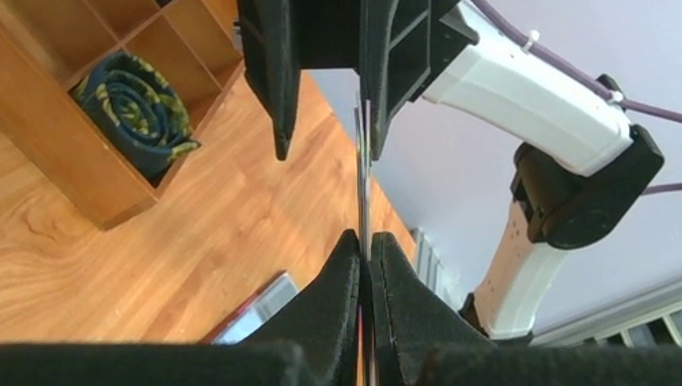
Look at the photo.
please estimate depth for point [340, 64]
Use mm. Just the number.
235
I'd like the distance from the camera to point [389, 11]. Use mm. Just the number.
174
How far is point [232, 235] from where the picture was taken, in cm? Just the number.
52.8
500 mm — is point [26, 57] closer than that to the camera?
Yes
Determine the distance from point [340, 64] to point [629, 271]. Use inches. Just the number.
36.8
